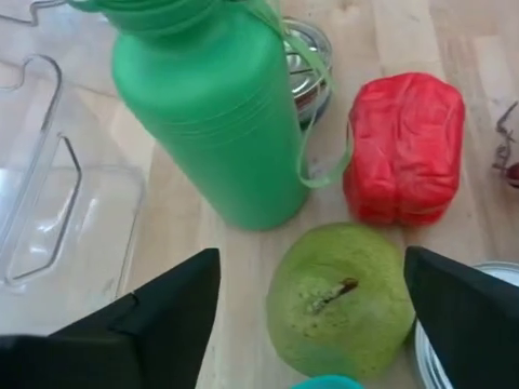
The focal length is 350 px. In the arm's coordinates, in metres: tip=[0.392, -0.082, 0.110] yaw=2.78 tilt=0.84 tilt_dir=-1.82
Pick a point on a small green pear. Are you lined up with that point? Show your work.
Small green pear: pixel (340, 309)
Where the gripper would land if lowered straight down: (320, 319)
Offset right in the picture ≈ 0.010 m
Offset up in the picture ≈ -0.007 m, after correcting for the viewing angle (in raw pixels, the point is above the landing spot)
Picture right, in the arm's axes = (cos(yaw), sin(yaw)) = (cos(2.78), sin(2.78)) = (-0.935, 0.354)
Picture up, in the arm's axes = (-sin(yaw), cos(yaw)) = (-0.354, -0.935)
Move = offset right × picture right + offset up × picture up = 0.010 × (-0.935, 0.354) + (-0.007) × (-0.354, -0.935) = (-0.007, 0.010) m
New position = tip + move = (0.392, -0.082) + (-0.007, 0.010) = (0.385, -0.072) m
Distance to move = √((-0.007)² + 0.010²) = 0.012 m
Lined up (within 0.02 m)? 0.012 < 0.02, so yes
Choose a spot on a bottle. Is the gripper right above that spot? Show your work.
Bottle: pixel (201, 71)
Where the gripper would land if lowered straight down: (320, 319)
Offset right in the picture ≈ -0.035 m
Offset up in the picture ≈ 0.063 m
Picture right, in the arm's axes = (cos(yaw), sin(yaw)) = (cos(2.78), sin(2.78)) = (-0.935, 0.354)
Picture up, in the arm's axes = (-sin(yaw), cos(yaw)) = (-0.354, -0.935)
Move = offset right × picture right + offset up × picture up = -0.035 × (-0.935, 0.354) + 0.063 × (-0.354, -0.935) = (0.010, -0.071) m
New position = tip + move = (0.392, -0.082) + (0.010, -0.071) = (0.402, -0.153) m
Distance to move = √(0.010² + (-0.071)²) = 0.072 m
Lined up (within 0.02 m)? 0.072 ≥ 0.02, so no
